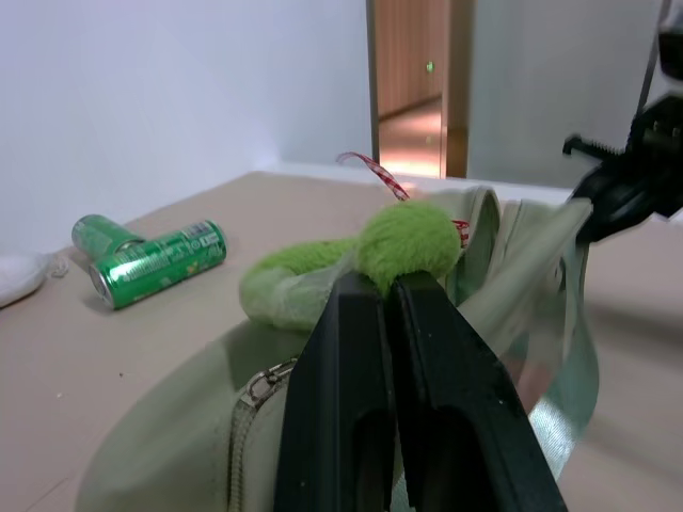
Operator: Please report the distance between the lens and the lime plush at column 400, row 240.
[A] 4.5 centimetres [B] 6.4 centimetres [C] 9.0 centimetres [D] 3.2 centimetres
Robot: [C]
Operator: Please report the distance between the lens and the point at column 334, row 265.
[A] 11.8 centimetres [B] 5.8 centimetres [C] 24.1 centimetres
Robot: [A]
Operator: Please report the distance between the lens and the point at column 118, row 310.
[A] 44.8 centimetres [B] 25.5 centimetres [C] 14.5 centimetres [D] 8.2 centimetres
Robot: [A]
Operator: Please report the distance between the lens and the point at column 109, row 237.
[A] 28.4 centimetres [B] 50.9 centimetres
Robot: [B]
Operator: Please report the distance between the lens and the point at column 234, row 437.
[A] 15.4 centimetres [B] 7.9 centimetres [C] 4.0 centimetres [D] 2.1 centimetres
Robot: [B]
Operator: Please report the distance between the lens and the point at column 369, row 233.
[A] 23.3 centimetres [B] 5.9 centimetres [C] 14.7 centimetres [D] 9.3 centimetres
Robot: [D]
